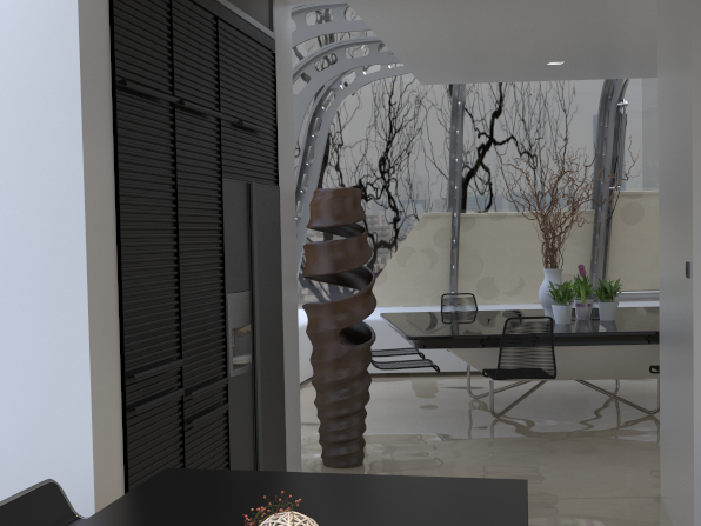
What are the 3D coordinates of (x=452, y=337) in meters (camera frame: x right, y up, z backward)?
(0.75, -0.55, -7.83)

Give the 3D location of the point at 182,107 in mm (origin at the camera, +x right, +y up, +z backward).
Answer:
(-713, 661, -4414)

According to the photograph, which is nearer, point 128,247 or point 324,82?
point 128,247

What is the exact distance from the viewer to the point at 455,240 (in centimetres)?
1131

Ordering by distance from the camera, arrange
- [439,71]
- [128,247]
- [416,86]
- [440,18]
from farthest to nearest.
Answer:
1. [416,86]
2. [439,71]
3. [440,18]
4. [128,247]

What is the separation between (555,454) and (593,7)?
9.62ft

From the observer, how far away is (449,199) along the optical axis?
11369 millimetres

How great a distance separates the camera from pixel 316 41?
29.8 feet

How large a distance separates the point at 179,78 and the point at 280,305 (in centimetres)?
182

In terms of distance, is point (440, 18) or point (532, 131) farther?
point (532, 131)

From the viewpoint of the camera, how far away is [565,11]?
22.3ft

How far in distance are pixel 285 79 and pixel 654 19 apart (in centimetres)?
268

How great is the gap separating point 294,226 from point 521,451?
7.79 feet

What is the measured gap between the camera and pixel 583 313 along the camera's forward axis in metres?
9.07

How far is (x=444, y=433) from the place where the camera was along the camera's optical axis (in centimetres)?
798

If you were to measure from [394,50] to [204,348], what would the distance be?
13.1 ft

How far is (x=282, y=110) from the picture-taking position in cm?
606

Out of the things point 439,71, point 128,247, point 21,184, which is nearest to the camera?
point 21,184

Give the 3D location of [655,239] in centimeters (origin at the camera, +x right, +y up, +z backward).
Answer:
(328, 25, -1161)

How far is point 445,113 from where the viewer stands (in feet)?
36.4

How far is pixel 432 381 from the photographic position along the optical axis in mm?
10829

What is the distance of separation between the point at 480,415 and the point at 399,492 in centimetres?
621

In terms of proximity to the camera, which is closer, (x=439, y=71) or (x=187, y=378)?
(x=187, y=378)
